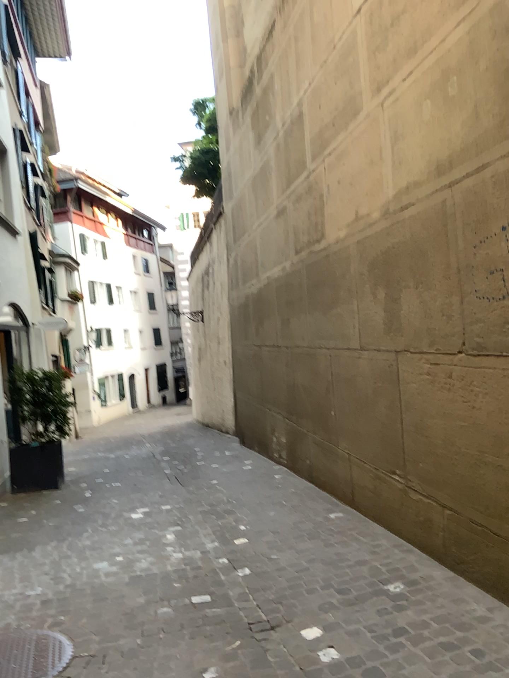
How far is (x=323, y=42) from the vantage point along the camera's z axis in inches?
186

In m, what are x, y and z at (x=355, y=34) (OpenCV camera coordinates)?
(0.73, -2.13, 4.04)

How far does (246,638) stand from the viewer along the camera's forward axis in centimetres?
277

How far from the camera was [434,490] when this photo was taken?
3.39m

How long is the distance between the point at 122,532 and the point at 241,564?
1380mm

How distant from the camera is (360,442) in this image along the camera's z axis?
14.9 ft

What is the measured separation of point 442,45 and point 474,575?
281cm

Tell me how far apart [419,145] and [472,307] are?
1.04m

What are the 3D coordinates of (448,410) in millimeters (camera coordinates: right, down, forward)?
(1100, 446, 3184)

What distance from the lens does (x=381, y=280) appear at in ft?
12.9

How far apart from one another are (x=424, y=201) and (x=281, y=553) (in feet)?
8.24

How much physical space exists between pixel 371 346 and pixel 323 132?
1981mm

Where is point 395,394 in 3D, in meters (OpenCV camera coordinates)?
(0.97, 0.43, 3.86)

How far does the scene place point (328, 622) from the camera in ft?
9.27

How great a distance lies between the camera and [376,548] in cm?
376

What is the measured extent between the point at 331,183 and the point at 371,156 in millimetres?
852

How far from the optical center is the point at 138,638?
2873 mm

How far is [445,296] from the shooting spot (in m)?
3.12
